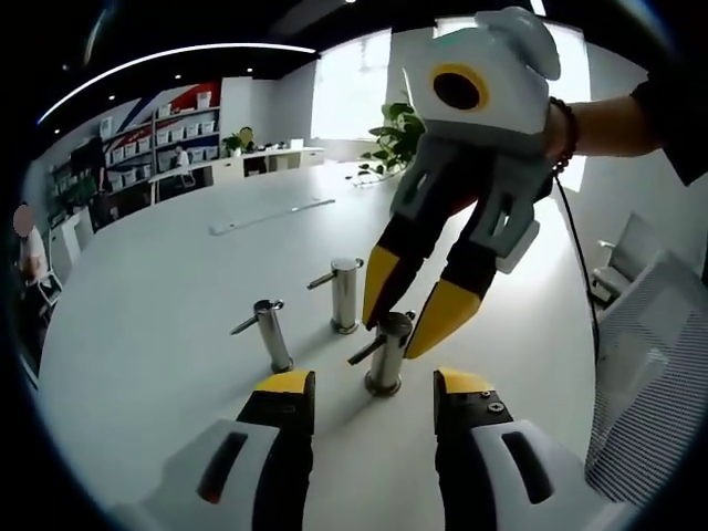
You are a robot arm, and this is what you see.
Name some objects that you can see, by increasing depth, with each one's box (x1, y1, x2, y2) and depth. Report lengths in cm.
metal cylinder with handle: [230, 300, 293, 373]; 12.7 cm
metal cylinder with handle: [348, 312, 415, 396]; 14.3 cm
metal cylinder with handle: [308, 258, 364, 334]; 16.9 cm
green potted plant: [358, 103, 425, 176]; 73.7 cm
green potted plant: [222, 133, 243, 157]; 244.6 cm
white storage bin: [186, 124, 199, 138]; 305.2 cm
white storage bin: [201, 121, 215, 135]; 326.9 cm
white storage bin: [189, 147, 205, 163]; 334.6 cm
white storage bin: [205, 146, 219, 160]; 355.6 cm

